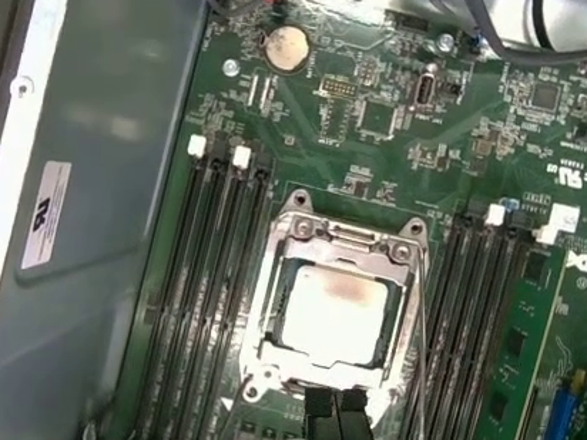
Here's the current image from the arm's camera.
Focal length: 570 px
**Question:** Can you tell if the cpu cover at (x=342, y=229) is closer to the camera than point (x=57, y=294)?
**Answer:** no

